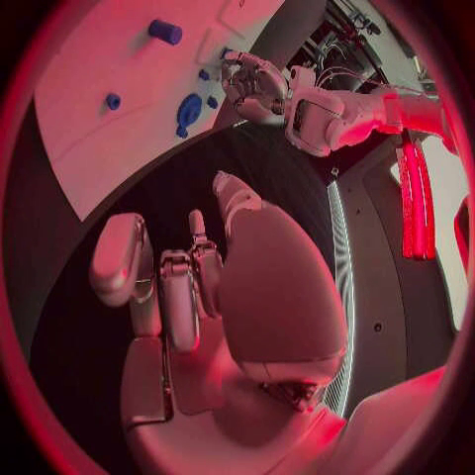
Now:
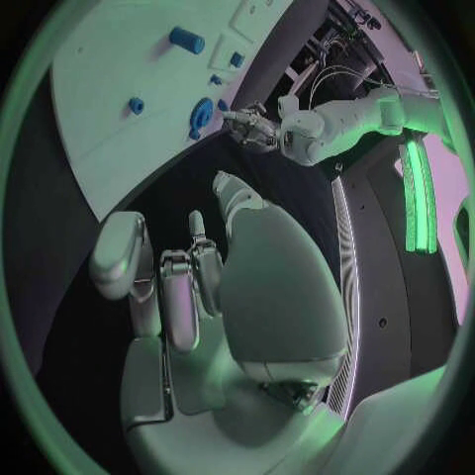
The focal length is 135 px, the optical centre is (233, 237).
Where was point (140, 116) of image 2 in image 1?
[117, 112]
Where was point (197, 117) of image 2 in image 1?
[184, 113]
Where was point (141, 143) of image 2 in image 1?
[122, 140]
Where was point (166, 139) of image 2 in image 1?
[151, 136]
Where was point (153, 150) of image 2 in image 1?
[137, 148]
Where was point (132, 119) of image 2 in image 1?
[110, 115]
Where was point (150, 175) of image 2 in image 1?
[135, 174]
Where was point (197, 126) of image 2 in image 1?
[184, 123]
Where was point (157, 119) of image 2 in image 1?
[139, 115]
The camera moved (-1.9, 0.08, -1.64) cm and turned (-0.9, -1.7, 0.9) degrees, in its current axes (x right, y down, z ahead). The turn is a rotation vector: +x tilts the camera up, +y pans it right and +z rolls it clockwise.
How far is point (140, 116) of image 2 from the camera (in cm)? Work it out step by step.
Match in image 1: (117, 112)
Lens distortion: too large to triangulate
Estimated depth ~ 11.5 cm
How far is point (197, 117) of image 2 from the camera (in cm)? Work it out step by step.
Match in image 1: (184, 113)
Lens distortion: too large to triangulate
Estimated depth ~ 21.7 cm
